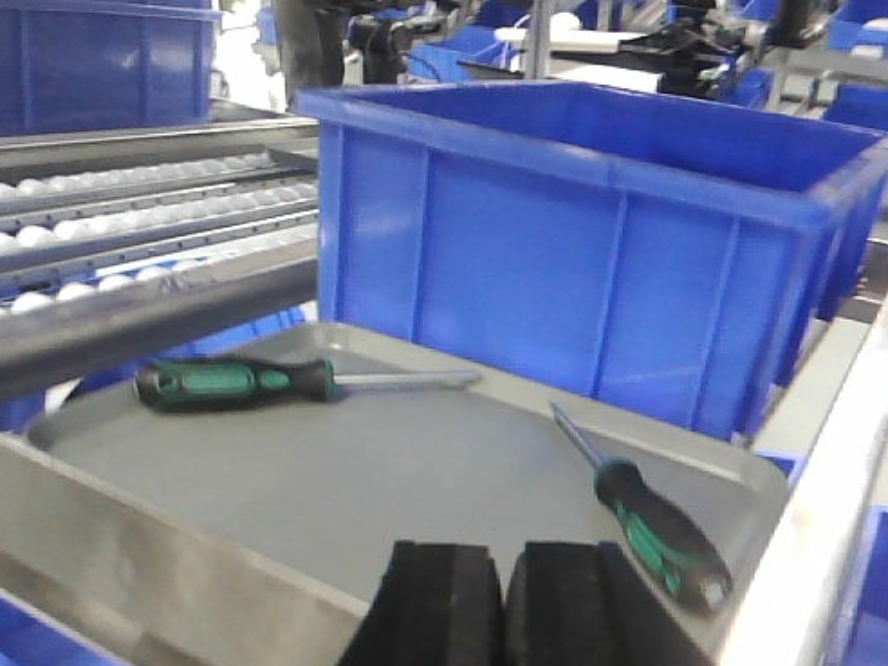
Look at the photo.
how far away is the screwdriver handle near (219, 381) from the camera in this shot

Approx. 50.6 cm.

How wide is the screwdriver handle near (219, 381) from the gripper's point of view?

Approx. 3.1 cm.

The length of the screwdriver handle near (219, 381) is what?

Approx. 10.8 cm.

